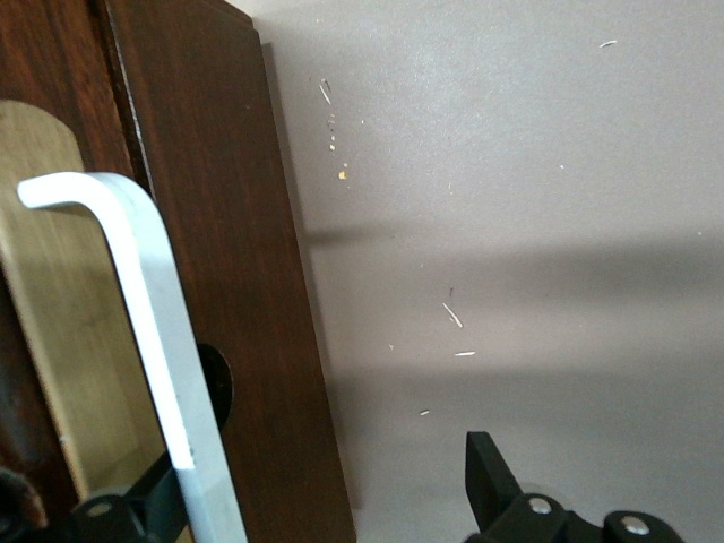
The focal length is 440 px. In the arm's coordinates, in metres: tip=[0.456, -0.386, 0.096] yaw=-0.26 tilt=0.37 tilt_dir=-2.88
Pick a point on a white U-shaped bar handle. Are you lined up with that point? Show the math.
White U-shaped bar handle: pixel (125, 209)
Going straight down, the gripper lands at: (403, 337)
Error right in the picture ≈ -0.036 m
Error up in the picture ≈ 0.091 m
Picture right, in the arm's axes = (cos(yaw), sin(yaw)) = (cos(-0.26), sin(-0.26)) = (0.966, -0.257)
Picture up, in the arm's axes = (-sin(yaw), cos(yaw)) = (0.257, 0.966)
Move = error right · picture right + error up · picture up = -0.036 · (0.966, -0.257) + 0.091 · (0.257, 0.966) = (-0.011, 0.097) m
Target = tip + move = (0.456, -0.386) + (-0.011, 0.097) = (0.445, -0.289) m
Length of the move = √((-0.011)² + 0.097²) = 0.098 m
Lined up (within 0.02 m)? 0.098 ≥ 0.02, so no
